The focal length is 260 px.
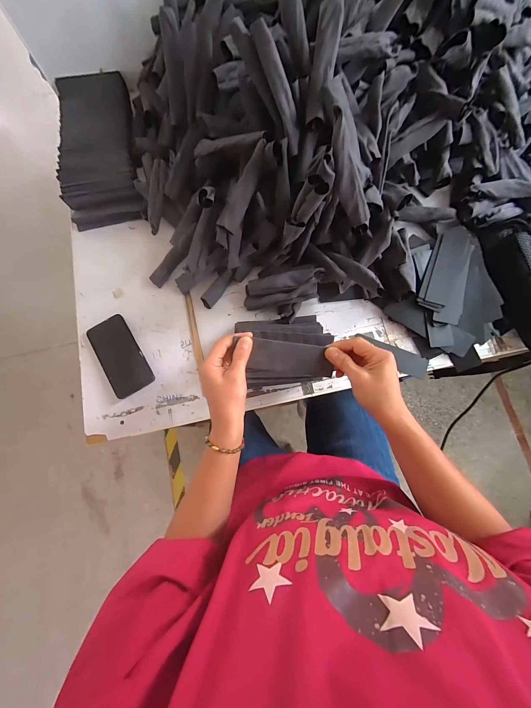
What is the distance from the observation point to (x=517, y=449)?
1.234m

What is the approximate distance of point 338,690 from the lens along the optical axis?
0.151 meters

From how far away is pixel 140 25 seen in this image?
0.624 m

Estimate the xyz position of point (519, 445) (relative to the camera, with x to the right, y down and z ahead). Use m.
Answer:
(1.186, 0.429, 1.243)

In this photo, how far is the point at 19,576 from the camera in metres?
1.181

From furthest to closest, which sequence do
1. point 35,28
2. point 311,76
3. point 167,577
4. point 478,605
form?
point 35,28 → point 311,76 → point 167,577 → point 478,605

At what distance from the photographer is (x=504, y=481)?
124.9 centimetres

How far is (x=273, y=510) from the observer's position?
0.308 metres

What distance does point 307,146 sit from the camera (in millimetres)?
438

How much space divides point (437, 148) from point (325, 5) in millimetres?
304

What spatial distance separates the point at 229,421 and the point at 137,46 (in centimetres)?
91.5

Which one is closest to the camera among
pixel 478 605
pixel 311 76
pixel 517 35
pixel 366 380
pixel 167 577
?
pixel 478 605

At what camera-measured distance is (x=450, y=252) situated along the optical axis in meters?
0.527

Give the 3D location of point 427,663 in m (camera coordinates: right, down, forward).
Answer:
(0.101, 0.195, 0.162)

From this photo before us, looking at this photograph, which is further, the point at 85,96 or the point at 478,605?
the point at 85,96

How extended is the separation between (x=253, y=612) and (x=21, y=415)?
1.938m

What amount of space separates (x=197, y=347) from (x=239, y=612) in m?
0.415

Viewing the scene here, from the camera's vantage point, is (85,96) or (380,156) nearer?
(380,156)

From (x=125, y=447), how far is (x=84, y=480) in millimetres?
256

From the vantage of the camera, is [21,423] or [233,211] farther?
[21,423]

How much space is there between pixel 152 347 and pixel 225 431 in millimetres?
285

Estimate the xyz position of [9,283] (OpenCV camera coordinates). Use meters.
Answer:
(-1.587, -0.435, 1.621)

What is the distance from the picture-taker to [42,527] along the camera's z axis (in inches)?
47.76
